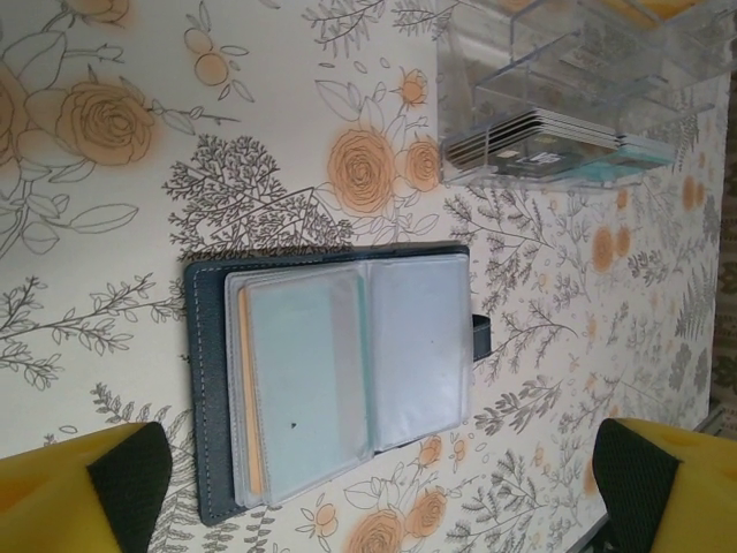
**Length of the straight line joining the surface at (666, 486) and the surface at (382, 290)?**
Around 150 mm, point to point.

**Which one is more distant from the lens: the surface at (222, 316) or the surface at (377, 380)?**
The surface at (377, 380), I'd say.

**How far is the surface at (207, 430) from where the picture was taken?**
About 170 mm.

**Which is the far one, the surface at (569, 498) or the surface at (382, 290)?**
The surface at (569, 498) is further away.

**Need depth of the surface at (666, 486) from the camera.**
Roughly 71 mm.

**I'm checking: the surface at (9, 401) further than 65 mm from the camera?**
Yes

